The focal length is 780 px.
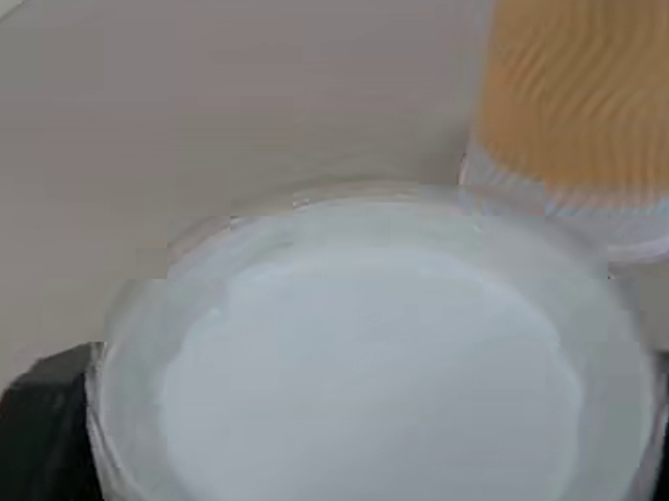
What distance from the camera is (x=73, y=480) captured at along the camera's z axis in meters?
0.068

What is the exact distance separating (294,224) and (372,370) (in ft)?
0.069

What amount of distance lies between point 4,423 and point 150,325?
0.054 feet

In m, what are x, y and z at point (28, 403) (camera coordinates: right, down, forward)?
(-0.030, 0.015, 0.073)

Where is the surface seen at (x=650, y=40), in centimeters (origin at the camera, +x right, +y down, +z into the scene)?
(7.0, -4.7, 18.0)

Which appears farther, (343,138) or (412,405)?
(343,138)

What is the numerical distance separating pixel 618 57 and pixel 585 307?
12.1cm

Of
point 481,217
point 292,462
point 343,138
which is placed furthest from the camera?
point 343,138

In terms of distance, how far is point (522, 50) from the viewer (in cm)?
19.6

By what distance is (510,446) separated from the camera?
0.223ft

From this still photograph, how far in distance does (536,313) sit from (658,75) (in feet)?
0.415

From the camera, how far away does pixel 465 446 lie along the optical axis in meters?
0.068

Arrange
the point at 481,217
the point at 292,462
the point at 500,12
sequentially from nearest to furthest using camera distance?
1. the point at 292,462
2. the point at 481,217
3. the point at 500,12

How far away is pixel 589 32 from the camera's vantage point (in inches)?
7.22

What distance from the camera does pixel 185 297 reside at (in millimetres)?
79

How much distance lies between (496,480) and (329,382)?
0.018 meters

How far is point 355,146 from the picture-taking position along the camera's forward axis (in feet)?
0.815

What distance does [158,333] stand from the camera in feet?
0.250

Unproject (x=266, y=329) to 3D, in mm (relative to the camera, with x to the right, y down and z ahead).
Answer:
(-7, 8, 78)

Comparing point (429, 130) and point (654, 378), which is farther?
point (429, 130)

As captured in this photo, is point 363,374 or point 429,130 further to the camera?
point 429,130

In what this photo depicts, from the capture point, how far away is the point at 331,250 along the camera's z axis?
85mm
